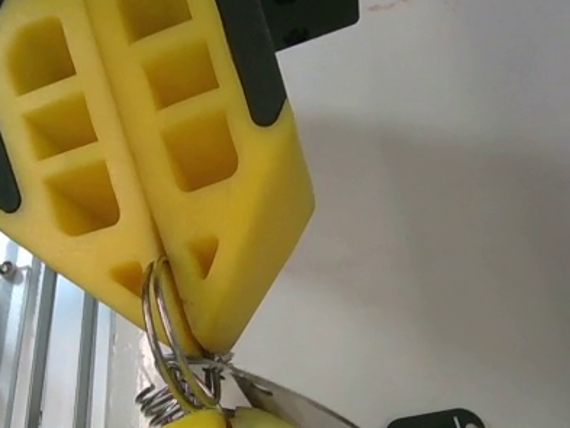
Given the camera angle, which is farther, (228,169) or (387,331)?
(387,331)

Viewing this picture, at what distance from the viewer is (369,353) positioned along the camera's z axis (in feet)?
1.011

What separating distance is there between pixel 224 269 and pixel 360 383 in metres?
0.234

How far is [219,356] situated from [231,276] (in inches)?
0.61

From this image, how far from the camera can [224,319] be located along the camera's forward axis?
0.088 m

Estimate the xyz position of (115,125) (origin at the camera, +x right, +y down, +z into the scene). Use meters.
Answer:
(-0.026, -0.014, 0.087)

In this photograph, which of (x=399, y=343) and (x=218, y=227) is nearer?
(x=218, y=227)

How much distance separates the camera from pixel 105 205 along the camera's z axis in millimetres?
95

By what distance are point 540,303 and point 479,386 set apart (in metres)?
0.057

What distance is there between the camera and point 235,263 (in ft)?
0.281

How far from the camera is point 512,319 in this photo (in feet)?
1.019

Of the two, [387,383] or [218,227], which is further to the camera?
[387,383]

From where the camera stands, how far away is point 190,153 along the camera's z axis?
0.298ft

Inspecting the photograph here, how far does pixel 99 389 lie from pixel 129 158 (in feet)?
0.862

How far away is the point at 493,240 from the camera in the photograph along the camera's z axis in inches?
13.19

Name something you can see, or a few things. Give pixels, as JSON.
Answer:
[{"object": "small coil", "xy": [148, 401]}, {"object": "keyring", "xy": [167, 331]}]

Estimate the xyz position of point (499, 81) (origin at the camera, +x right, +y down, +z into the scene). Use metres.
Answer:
(0.140, -0.086, 0.394)

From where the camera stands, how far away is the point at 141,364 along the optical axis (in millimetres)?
316
